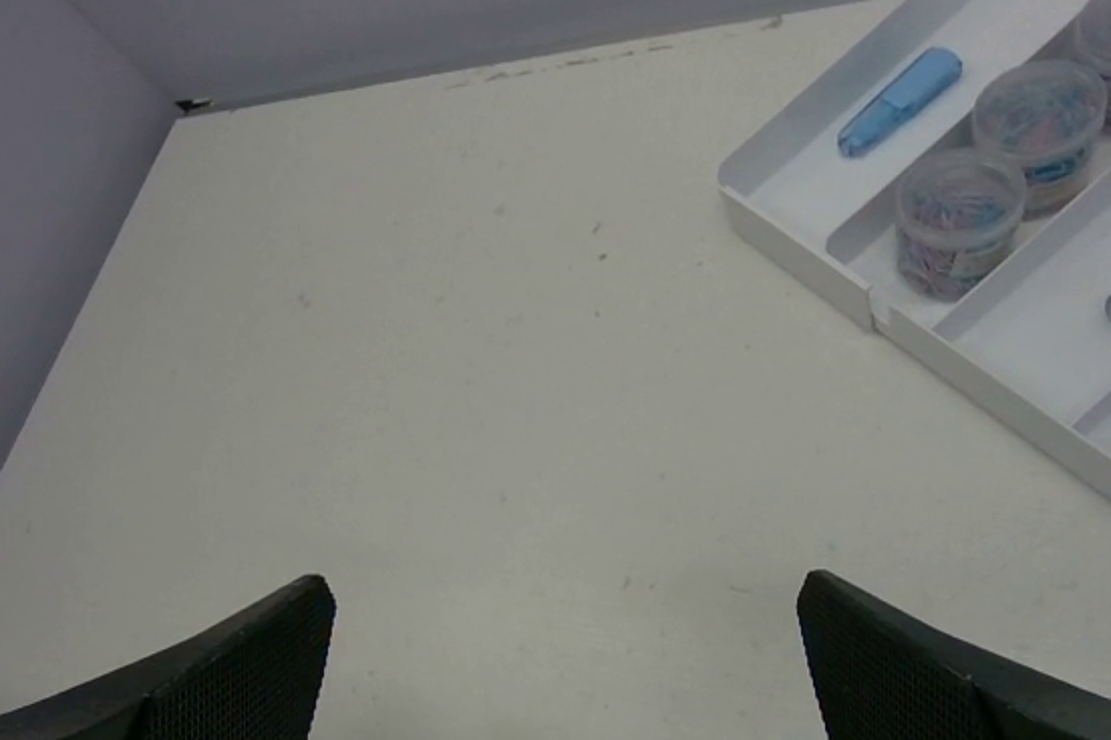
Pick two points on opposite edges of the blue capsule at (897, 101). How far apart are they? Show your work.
Actual span: about 8.8 cm
Edge pixels: (840, 151), (955, 53)
Span in pixels = sqrt((955 - 840)^2 + (151 - 53)^2) = 151 px
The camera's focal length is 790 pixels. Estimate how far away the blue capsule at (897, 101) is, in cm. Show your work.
Depth = focal length * actual span / span in pixels = 790 * 8.8 / 151 = 46.0 cm
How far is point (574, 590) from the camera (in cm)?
45.2
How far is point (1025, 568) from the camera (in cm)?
36.6
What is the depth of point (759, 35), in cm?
56.5
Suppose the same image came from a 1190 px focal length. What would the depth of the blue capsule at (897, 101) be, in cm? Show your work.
Depth = focal length * actual span / span in pixels = 1190 * 8.8 / 151 = 69.4 cm
